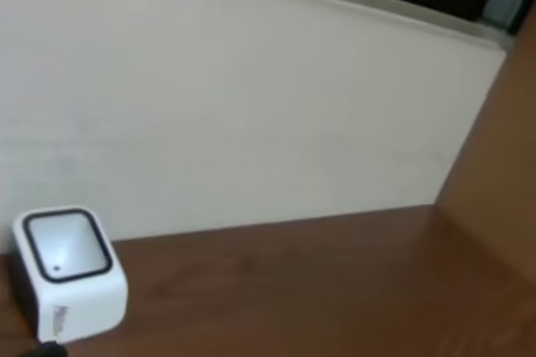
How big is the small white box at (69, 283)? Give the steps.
True span ≈ 13.2 cm
Endpoints: (48, 210), (84, 336)
Apparent span = √((84 - 48)² + (336 - 210)²) = 131 px
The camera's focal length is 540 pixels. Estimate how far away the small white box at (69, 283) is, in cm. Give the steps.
Distance = focal length · true span / apparent span = 540 · 13.2 / 131 = 54.4 cm
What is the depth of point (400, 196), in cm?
105.1
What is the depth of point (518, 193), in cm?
100.8
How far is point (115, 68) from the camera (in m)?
0.562
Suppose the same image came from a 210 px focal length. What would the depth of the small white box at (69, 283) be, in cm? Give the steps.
Distance = focal length · true span / apparent span = 210 · 13.2 / 131 = 21.2 cm
